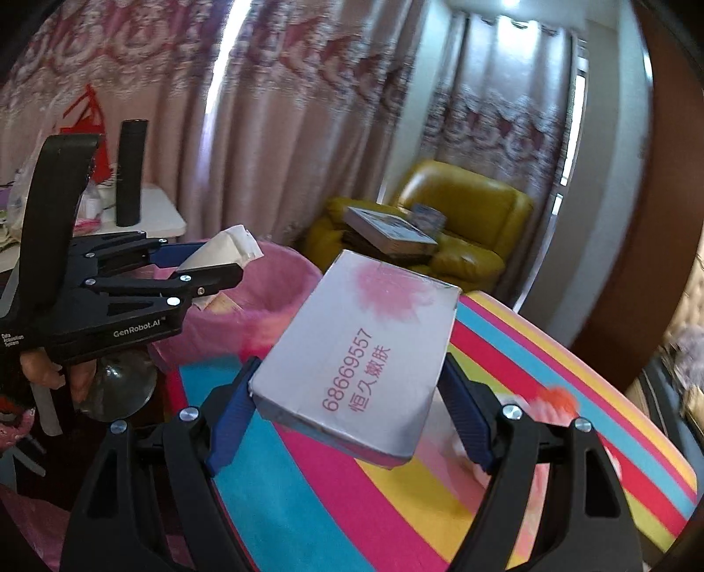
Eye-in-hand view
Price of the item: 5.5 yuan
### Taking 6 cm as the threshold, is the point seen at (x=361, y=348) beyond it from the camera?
Yes.

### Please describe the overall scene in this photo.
The photo shows an indoor room in which a black gripper holds a white box above a surface covered with colourful stripes. A second black gripper on the left holds a crumpled pale item near a pink-lined bin. A yellow armchair and patterned curtains stand in the background.

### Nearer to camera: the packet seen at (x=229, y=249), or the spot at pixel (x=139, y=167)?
The packet seen at (x=229, y=249).

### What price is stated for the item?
5.5 yuan

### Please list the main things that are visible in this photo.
The photo shows a white box, black gripper jaws, a second black gripper, a pink-lined bin, a striped cloth, a yellow armchair, a white table, a red bag and patterned curtains.

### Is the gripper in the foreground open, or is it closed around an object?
The foreground gripper is closed around a white box.

